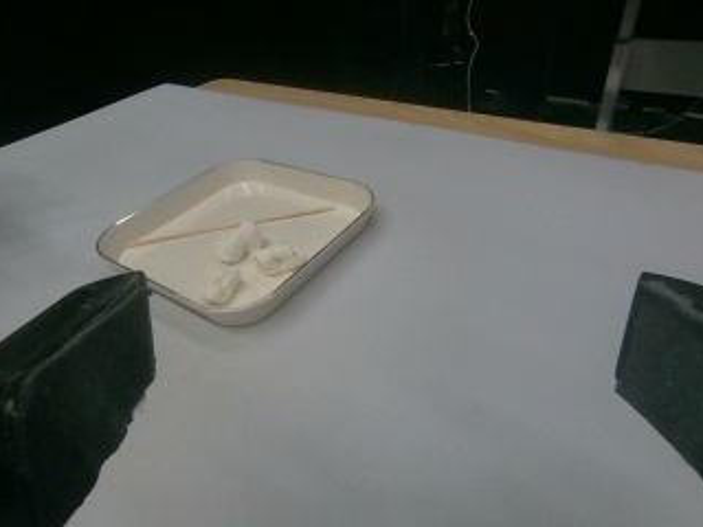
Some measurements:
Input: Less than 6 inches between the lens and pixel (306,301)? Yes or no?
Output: no
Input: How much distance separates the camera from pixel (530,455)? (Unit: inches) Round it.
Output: 8 inches
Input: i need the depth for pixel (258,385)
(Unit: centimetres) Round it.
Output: 23 centimetres
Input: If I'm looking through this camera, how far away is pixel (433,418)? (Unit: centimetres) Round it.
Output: 21 centimetres
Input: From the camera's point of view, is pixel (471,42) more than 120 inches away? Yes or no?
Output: no
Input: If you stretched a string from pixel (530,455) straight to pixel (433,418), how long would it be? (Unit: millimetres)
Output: 40 millimetres
